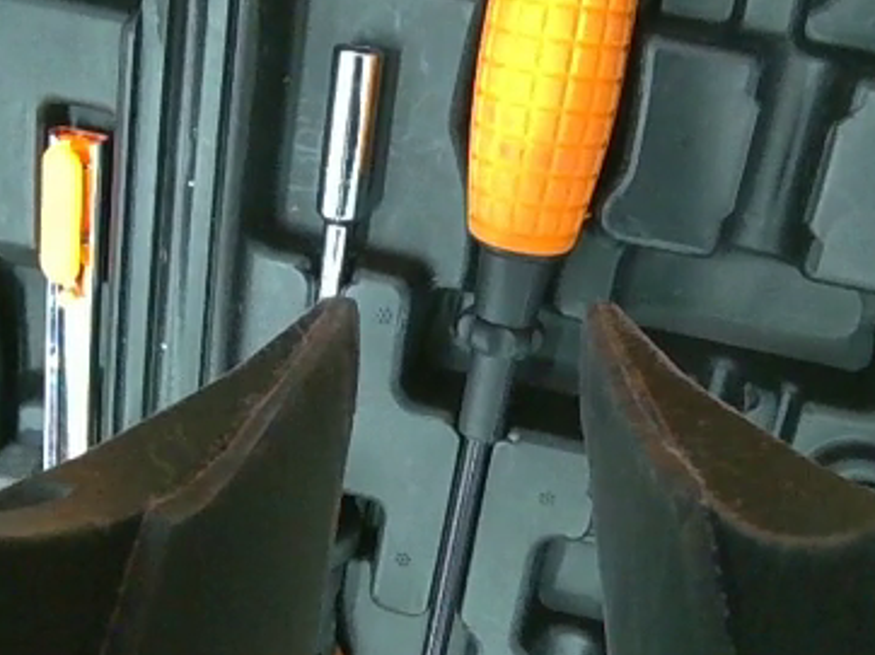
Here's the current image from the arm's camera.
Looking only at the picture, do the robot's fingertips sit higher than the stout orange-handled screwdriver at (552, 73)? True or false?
false

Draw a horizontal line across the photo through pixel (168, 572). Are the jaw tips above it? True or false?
true

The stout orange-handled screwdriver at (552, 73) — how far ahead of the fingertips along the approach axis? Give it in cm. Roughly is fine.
approx. 4 cm

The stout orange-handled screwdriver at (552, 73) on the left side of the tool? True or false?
false

